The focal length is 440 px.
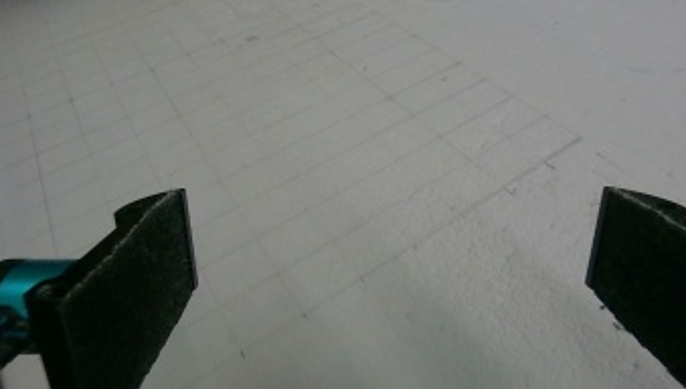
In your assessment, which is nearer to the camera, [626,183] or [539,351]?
[539,351]

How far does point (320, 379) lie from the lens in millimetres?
136

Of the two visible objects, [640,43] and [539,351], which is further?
[640,43]

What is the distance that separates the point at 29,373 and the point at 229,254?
0.241ft

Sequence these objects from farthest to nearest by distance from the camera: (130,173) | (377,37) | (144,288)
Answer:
(377,37) → (130,173) → (144,288)

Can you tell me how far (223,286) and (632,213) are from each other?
5.14 inches

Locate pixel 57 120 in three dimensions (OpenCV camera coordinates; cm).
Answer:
(-15.9, -4.1, 24.3)

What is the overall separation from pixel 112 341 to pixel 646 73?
0.26m

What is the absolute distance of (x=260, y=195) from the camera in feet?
0.62

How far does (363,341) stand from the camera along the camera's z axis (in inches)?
5.64

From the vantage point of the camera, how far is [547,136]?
19.7 centimetres

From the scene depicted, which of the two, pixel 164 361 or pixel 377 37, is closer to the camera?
pixel 164 361

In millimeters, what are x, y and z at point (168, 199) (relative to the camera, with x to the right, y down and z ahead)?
(-35, 1, 87)

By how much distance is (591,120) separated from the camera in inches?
7.94

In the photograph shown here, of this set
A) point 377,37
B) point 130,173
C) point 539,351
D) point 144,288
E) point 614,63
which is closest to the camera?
point 144,288

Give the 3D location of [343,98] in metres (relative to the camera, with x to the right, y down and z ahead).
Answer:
(0.000, -0.050, 0.230)

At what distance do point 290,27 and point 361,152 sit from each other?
131mm

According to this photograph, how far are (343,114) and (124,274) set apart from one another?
163 mm

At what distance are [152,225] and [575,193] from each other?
0.520 feet

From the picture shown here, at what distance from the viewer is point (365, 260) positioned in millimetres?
164

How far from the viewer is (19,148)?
0.23m

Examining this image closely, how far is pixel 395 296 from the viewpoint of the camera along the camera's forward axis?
0.15m

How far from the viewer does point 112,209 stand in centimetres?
19.4
